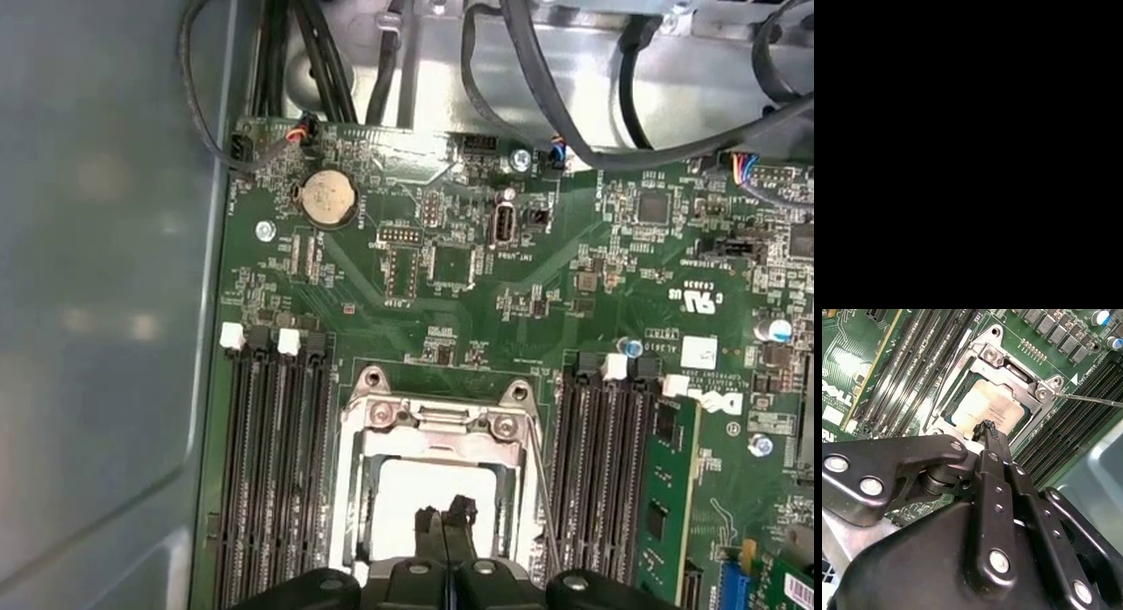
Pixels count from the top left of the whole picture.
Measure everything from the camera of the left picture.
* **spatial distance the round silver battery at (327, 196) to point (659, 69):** 0.145 m.
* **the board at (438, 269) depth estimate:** 0.200 m.
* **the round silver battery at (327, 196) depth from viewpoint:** 0.195 m.
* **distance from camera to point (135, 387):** 0.155 m.
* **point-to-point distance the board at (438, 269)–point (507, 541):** 0.107 m.
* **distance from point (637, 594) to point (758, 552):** 0.123 m.
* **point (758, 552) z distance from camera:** 0.182 m.
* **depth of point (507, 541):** 0.195 m.
